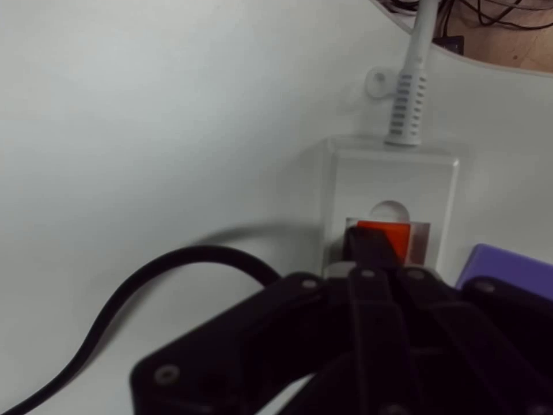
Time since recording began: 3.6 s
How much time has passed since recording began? 3.6 s
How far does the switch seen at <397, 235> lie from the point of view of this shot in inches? 6.5 inches.
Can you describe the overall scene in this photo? A dark robotic gripper reaches in from the bottom over a pale, smooth surface, close to a white power-strip-like device with an orange-red part. A black cable curves in from the left, a purple object sits at the right, and some dark wires are visible beyond the surface's edge at the top right.
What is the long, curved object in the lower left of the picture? A black cable
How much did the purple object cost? The photo can't tell.
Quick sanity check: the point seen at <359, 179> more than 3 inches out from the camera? Yes.
